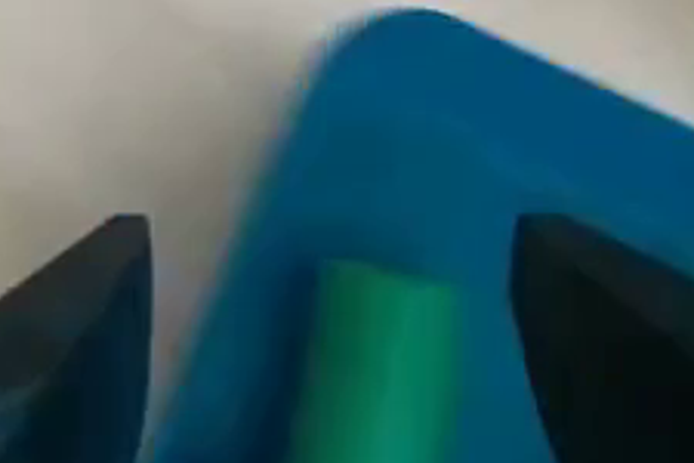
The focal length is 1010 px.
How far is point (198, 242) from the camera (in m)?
0.22
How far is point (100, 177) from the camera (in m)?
0.22
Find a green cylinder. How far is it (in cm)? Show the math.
Position in the image: (368, 427)
Edge pixels: (298, 421), (446, 448)
Span in pixels = sqrt((446 - 298)**2 + (448 - 421)**2) = 150 px
Actual span ~ 3.1 cm
Distance = focal length * actual span / span in pixels = 1010 * 3.1 / 150 = 20.9 cm
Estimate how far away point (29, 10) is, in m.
0.22
